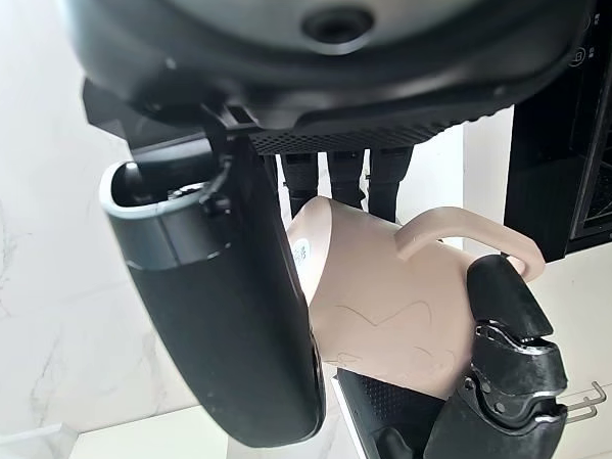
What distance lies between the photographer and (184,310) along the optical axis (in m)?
0.08

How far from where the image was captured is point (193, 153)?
0.07 metres

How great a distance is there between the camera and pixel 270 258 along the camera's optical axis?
0.08 metres

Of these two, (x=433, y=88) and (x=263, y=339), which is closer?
(x=433, y=88)

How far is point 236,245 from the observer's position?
0.07 m

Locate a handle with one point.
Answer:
[469,223]

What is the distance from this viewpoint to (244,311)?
85 millimetres

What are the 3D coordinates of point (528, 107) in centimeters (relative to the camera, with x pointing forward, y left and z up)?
(29.5, -20.8, 11.3)

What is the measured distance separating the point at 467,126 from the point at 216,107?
26.4 cm

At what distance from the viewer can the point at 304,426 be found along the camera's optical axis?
0.371 feet

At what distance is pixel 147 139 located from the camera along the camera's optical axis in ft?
0.21

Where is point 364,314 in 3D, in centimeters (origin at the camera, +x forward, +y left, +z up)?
(12.6, -2.4, -3.5)

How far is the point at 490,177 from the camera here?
29.1 cm

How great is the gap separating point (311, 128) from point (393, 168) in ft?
0.20

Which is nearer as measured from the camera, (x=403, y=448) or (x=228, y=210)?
(x=228, y=210)

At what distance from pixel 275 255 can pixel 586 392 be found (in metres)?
0.79

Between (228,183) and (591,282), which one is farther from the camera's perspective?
(591,282)

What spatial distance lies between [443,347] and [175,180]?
0.12 meters
